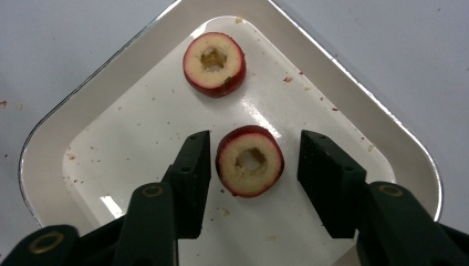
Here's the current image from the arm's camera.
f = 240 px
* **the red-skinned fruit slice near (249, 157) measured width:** 2.8 centimeters
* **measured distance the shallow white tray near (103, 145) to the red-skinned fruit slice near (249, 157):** 8.1 centimeters
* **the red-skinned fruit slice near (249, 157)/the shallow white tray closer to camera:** the red-skinned fruit slice
